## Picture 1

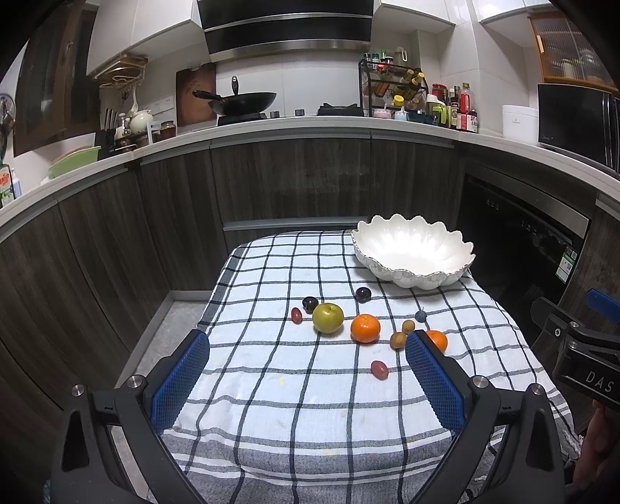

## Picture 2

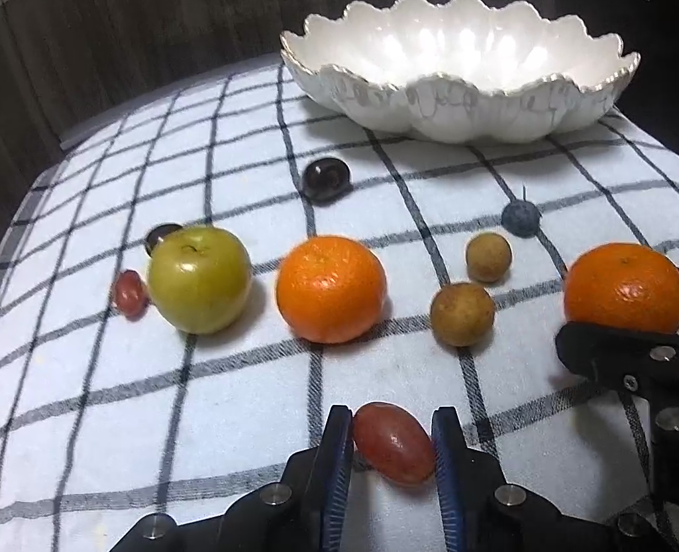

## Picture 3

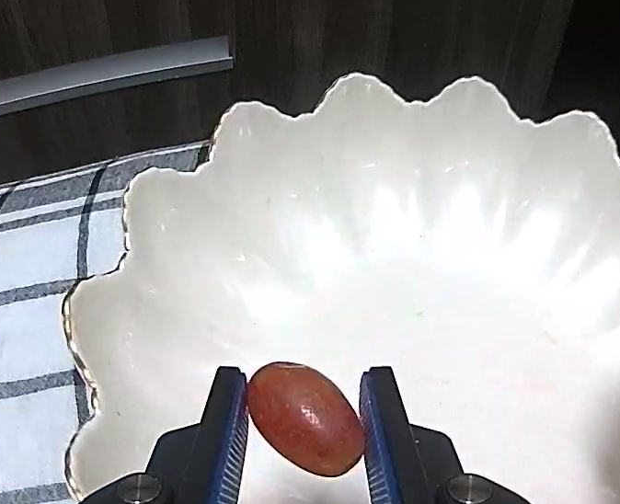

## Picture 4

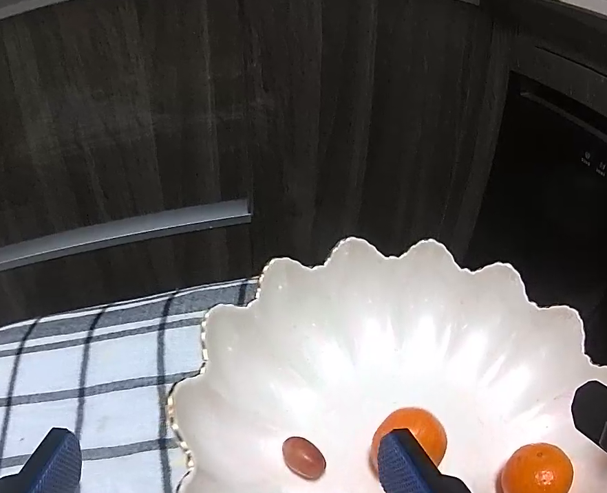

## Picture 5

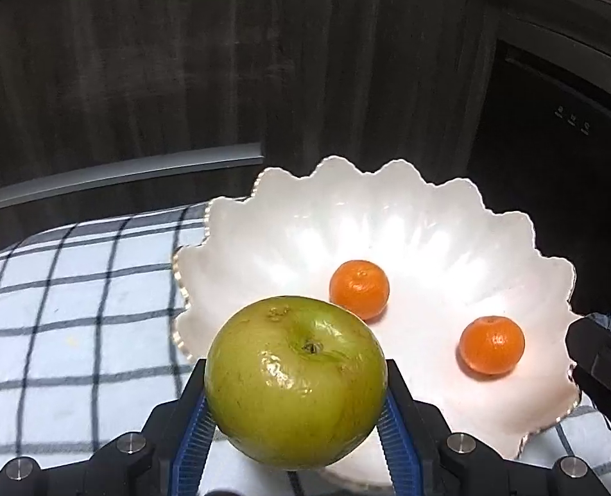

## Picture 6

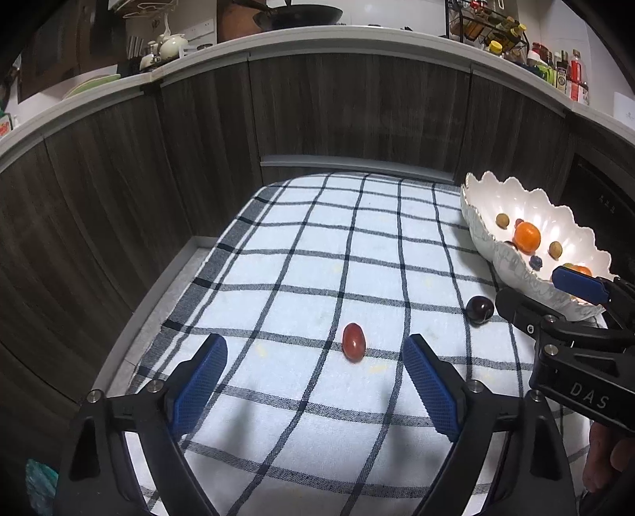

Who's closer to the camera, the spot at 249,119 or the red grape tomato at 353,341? The red grape tomato at 353,341
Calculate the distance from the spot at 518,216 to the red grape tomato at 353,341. 14.7 in
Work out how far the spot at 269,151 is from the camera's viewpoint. 26.3 in
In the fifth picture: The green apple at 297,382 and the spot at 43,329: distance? 11.2 in
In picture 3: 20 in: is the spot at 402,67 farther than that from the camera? Yes
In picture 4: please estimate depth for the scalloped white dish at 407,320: 12.4 in
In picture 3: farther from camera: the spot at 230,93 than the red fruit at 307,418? Yes
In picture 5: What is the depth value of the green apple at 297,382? 3.2 in
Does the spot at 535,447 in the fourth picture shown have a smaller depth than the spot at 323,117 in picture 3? Yes
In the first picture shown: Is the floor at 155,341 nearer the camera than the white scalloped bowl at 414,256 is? No
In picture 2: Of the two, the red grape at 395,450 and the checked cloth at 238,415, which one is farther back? The checked cloth
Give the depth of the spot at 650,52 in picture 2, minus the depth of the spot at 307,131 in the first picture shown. -12.5 in
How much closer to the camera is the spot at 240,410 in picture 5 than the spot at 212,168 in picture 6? 25.9 in
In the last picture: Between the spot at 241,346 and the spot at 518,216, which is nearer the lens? The spot at 241,346
